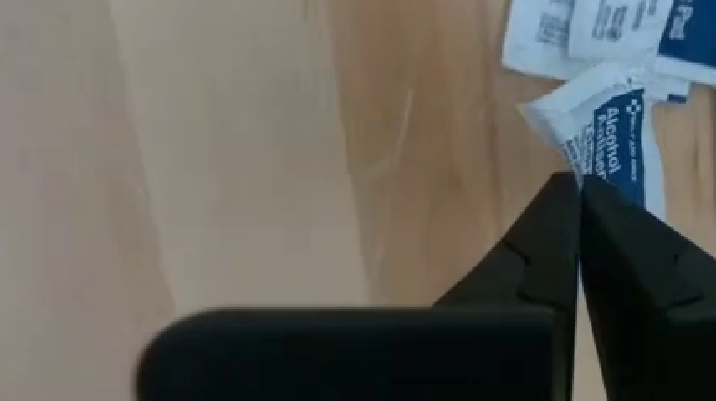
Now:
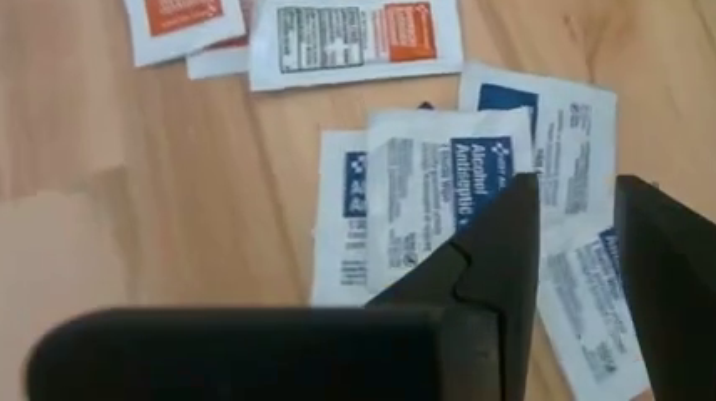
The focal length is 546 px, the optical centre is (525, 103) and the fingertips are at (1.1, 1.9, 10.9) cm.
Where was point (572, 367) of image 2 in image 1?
out of view
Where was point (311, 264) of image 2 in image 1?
[506, 11]
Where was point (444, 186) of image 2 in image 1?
out of view
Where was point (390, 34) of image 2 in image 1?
out of view
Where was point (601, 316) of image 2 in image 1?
out of view
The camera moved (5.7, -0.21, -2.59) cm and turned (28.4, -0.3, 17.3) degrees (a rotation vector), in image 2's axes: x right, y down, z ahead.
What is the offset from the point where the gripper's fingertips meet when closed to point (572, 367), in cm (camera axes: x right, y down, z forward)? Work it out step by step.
Same point in image 1: out of view, so can't triangulate
Depth ≈ 14.6 cm
Right of the camera = (x - centre x) · depth / focal length = (572 - 525) · 14.6 / 546 = 1.3 cm
Down from the camera = (y - centre y) · depth / focal length = (367 - 103) · 14.6 / 546 = 7.1 cm
Offset = (right, down, depth) - fingertips = (1.3, 7.1, 14.6) - (1.1, 1.9, 10.9) = (0.2, 5.2, 3.7) cm
Between the fingers? no
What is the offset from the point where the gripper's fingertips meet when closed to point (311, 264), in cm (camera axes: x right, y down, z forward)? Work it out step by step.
Same point in image 1: (506, 11)
Lens distortion: small
With the camera's turn undone = (506, 11) rotated by (-28.4, 0.3, -17.3) degrees = (523, 295)
Shift in x = 523 - 311 = 212 px
Pixels from centre = 523 - 525 = -2 px
Depth = (focal length · move right - pixels from centre · move ahead) / shift = (546 · 5.7 - (-2) · (-2.59)) / 212 = (3112.2 - 5.18) / 212 = 3107.02 / 212 = 14.7 cm
Right of the camera = (x - centre x) · depth / focal length = (311 - 525) · 14.7 / 546 = -5.8 cm
Down from the camera = (y - centre y) · depth / focal length = (264 - 103) · 14.7 / 546 = 4.3 cm
Offset = (right, down, depth) - fingertips = (-5.8, 4.3, 14.7) - (1.1, 1.9, 10.9) = (-6.9, 2.4, 3.8) cm
Between the fingers? no
